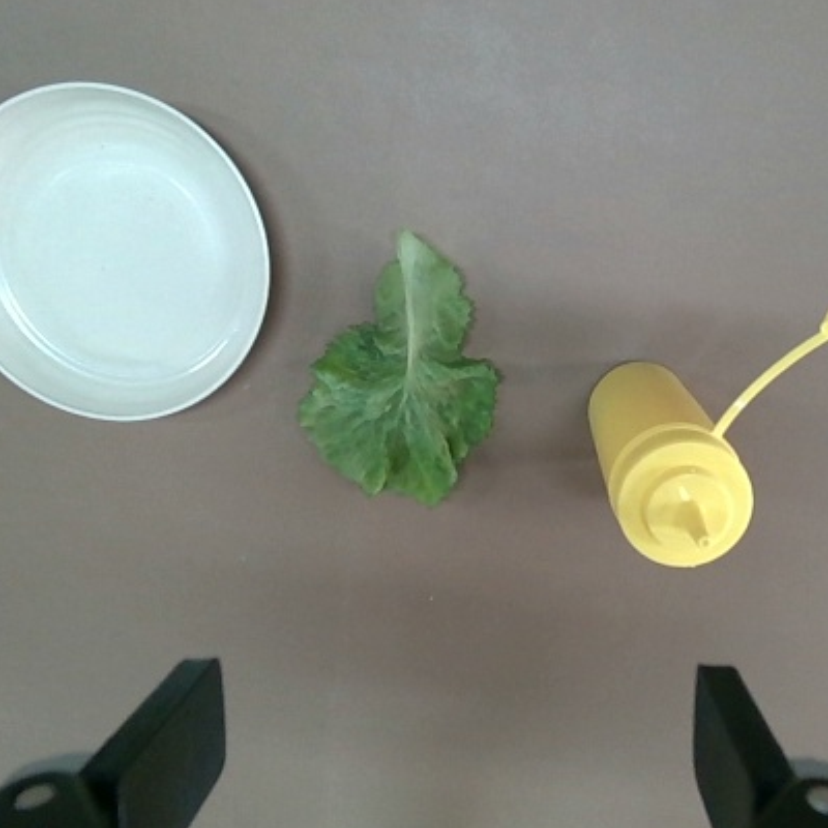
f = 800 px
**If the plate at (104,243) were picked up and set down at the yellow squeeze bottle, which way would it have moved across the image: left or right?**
right

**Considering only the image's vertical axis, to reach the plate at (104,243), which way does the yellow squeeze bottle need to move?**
up

